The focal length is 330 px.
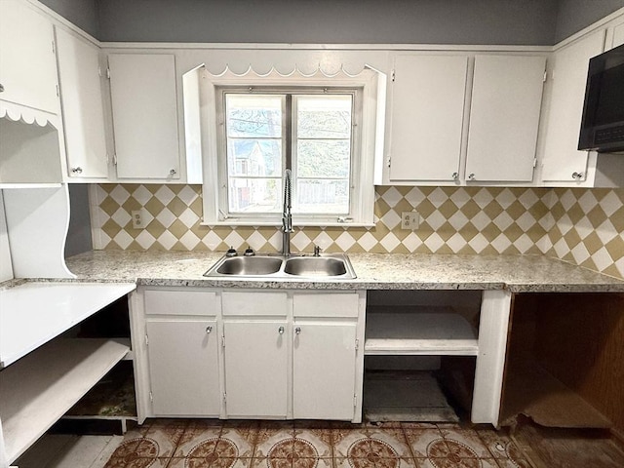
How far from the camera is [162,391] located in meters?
1.81

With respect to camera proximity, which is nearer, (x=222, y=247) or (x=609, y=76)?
(x=609, y=76)

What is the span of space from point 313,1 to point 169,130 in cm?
113

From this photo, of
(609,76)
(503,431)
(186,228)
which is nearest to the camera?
(609,76)

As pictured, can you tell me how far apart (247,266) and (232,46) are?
1.32 meters

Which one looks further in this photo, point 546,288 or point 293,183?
point 293,183

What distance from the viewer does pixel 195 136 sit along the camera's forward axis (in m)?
2.13

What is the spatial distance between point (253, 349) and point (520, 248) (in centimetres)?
188

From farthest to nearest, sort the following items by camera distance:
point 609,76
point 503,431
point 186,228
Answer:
point 186,228
point 503,431
point 609,76

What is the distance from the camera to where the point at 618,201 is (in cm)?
175

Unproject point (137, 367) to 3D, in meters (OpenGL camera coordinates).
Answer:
(-0.92, -0.71, -1.77)

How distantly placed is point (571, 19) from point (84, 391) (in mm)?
3058

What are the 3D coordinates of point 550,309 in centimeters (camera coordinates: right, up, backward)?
(151, -48, -211)

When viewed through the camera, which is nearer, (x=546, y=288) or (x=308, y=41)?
(x=546, y=288)

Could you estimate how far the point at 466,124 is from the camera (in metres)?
1.91

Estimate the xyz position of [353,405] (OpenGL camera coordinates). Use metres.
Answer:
(0.23, -0.94, -1.82)

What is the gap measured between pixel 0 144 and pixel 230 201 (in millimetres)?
1190

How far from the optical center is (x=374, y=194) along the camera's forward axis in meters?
2.24

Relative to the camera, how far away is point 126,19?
1.96 meters

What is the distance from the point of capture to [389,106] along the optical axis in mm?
1909

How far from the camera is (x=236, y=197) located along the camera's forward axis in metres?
2.33

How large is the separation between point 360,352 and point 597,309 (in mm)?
1297

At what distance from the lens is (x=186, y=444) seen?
175cm
